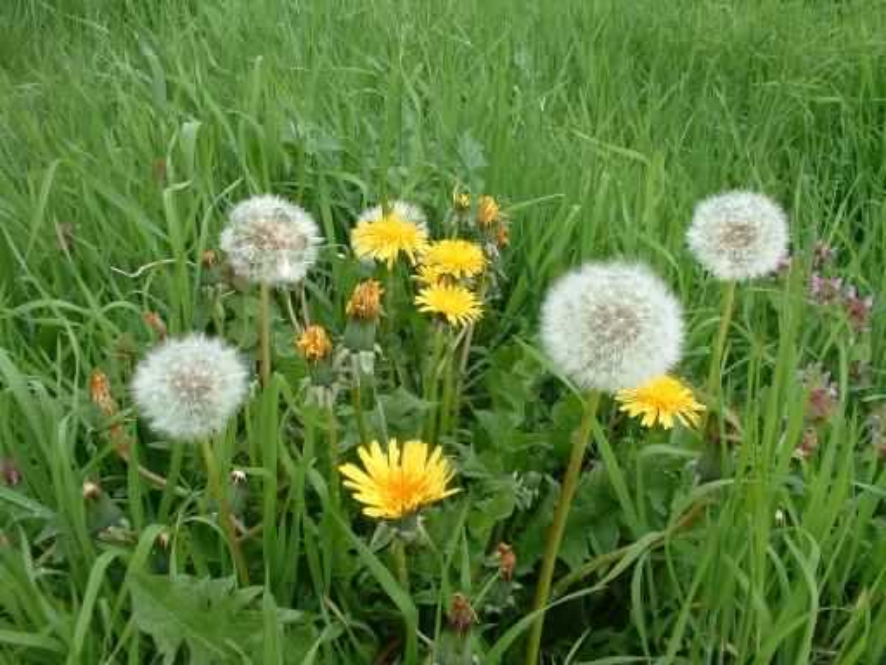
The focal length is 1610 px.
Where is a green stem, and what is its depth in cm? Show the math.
Pixel: (224, 511)
Endpoints: (203, 440), (246, 584)
Apparent span = √((246 − 203)² + (584 − 440)²) = 150 px
Physical span ≈ 5.7 cm
Depth = focal length × physical span ÷ apparent span = 1610 × 5.7 ÷ 150 = 61.2 cm
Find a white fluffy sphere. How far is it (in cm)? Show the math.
Pixel: (611, 326)
Endpoints: (542, 317), (682, 335)
Apparent span = √((682 − 542)² + (335 − 317)²) = 141 px
Physical span ≈ 5.1 cm
Depth = focal length × physical span ÷ apparent span = 1610 × 5.1 ÷ 141 = 58.2 cm
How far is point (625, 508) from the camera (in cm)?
67.3
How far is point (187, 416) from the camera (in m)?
0.598
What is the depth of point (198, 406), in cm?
59.7
